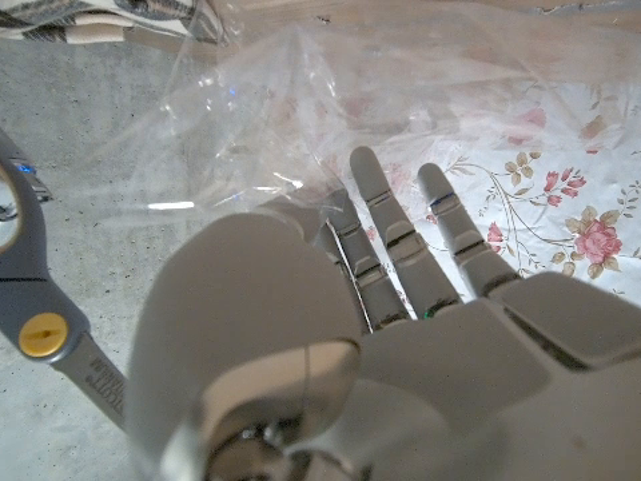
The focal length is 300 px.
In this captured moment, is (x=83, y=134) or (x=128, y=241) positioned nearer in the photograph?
(x=83, y=134)

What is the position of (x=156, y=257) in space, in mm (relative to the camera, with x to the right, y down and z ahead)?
(-493, 48, 967)

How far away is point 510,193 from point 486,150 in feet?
0.281

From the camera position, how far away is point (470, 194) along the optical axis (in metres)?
0.561

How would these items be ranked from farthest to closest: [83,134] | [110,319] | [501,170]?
1. [110,319]
2. [83,134]
3. [501,170]

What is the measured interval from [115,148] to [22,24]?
545mm

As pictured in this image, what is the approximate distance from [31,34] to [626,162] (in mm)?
792

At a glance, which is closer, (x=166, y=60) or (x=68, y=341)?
(x=68, y=341)

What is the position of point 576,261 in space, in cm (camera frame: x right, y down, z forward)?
(42.4, 3.1, 44.8)

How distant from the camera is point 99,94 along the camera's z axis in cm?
74.8

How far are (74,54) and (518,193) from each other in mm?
938

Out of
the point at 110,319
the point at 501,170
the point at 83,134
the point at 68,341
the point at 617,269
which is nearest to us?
the point at 68,341

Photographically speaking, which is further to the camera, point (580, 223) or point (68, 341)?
point (580, 223)

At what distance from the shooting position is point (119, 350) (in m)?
0.965

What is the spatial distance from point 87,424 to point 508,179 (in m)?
1.286

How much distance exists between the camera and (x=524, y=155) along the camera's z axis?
19.18 inches

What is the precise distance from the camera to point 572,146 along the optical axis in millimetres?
439

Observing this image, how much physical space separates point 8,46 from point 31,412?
2.600ft

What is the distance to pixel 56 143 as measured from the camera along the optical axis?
2.363 feet

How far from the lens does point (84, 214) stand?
0.801 m

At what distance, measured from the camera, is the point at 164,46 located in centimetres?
75.1

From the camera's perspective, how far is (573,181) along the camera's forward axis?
1.449 ft

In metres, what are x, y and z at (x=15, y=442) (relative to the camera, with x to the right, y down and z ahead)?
(-0.775, 0.479, 0.840)
